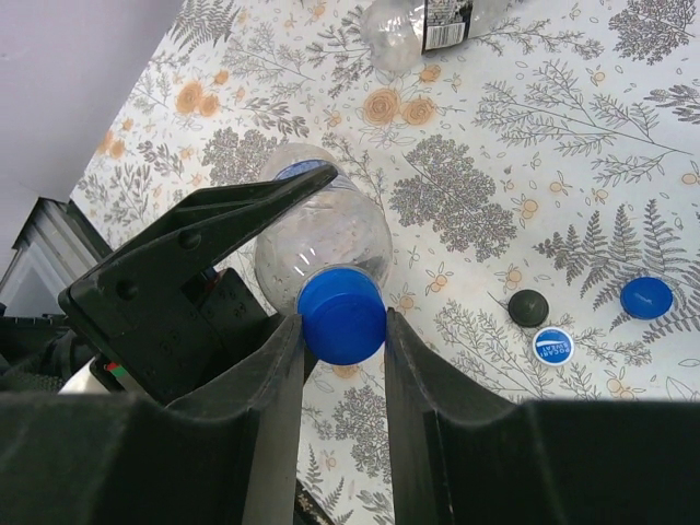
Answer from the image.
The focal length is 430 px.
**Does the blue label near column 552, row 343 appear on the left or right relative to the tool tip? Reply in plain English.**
With the gripper as reference, the blue label near column 552, row 343 sits to the right.

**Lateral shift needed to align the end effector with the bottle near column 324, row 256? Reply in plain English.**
Measured sideways from the fingers, the position of the bottle near column 324, row 256 is 1.0 cm to the left.

